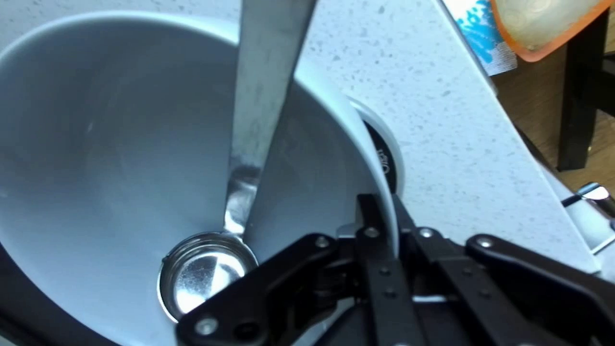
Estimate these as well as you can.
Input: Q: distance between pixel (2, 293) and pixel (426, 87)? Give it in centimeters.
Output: 44.7 centimeters
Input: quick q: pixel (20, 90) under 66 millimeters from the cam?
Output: no
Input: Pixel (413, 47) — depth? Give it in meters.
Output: 0.245 meters
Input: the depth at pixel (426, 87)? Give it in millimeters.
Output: 257 millimeters
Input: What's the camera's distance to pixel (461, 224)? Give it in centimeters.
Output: 31.0 centimeters
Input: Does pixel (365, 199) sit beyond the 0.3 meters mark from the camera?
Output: no
